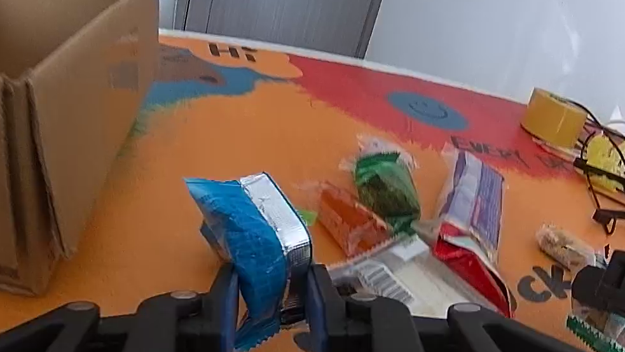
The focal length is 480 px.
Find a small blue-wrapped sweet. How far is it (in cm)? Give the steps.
Location: (250, 224)
Endpoints: (231, 260), (309, 237)
Apparent span = √((309 - 231)² + (260 - 237)²) = 81 px
True span ≈ 2.5 cm
Depth = focal length × true span / apparent span = 480 × 2.5 / 81 = 14.8 cm
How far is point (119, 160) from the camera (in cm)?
27.7
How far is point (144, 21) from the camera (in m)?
0.257
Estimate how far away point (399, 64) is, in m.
1.729
